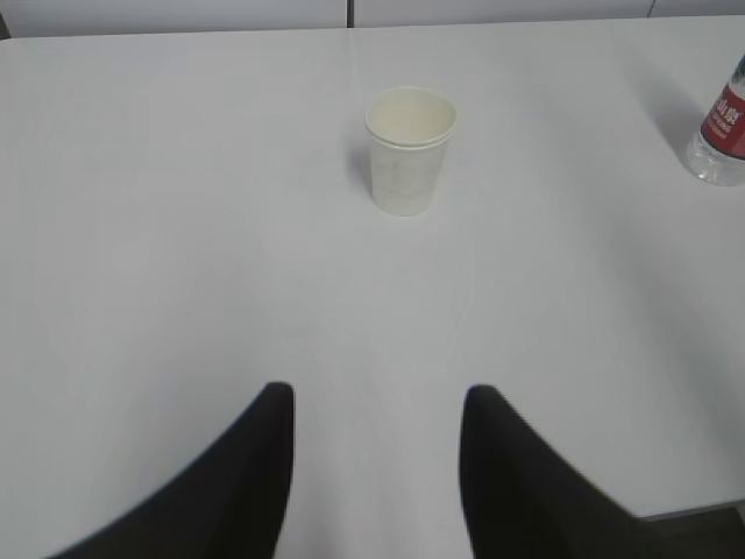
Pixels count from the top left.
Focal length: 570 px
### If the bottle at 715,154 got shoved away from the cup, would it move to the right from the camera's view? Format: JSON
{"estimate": "yes"}

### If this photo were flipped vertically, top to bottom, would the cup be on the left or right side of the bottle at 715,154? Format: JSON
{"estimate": "left"}

